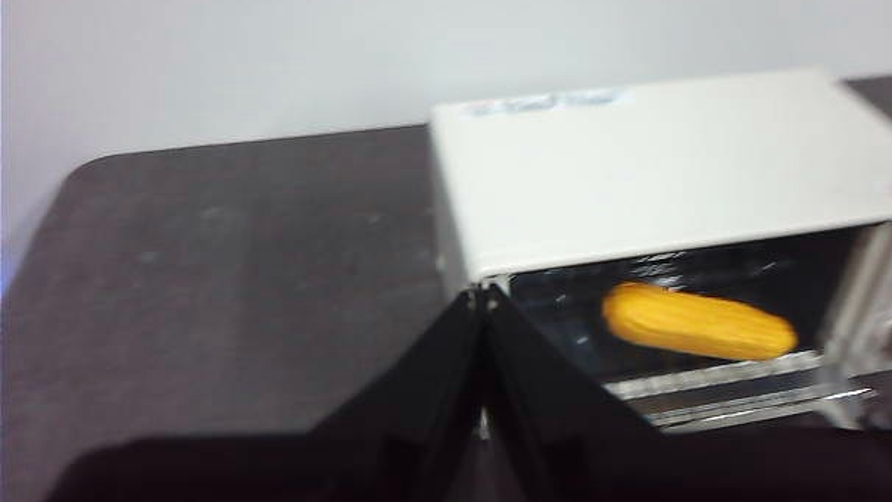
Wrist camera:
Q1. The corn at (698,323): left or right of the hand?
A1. Should be right.

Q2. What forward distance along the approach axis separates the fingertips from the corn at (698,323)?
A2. Roughly 30.4 cm ahead of the tips.

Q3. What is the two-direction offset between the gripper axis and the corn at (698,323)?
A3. Go 15.3 cm to the right and 19.8 cm down.

